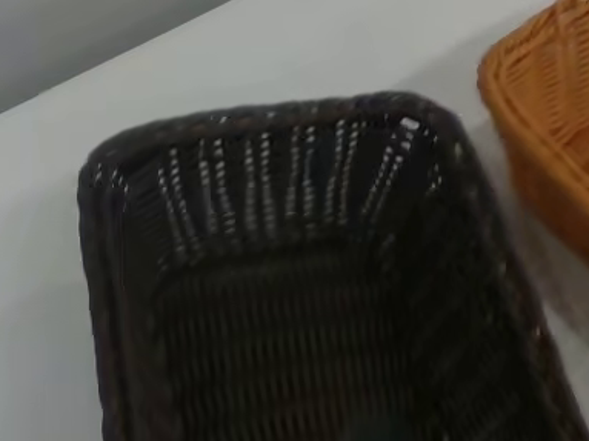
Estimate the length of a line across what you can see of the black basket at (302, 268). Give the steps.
Physical size ≈ 20.7 cm
Opposite edges: (103, 407), (557, 355)
Size in the image = sqrt((557 - 103)^2 + (407 - 355)^2) = 457 px
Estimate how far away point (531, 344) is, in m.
0.432
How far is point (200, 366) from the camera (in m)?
0.526
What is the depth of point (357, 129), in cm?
51.3
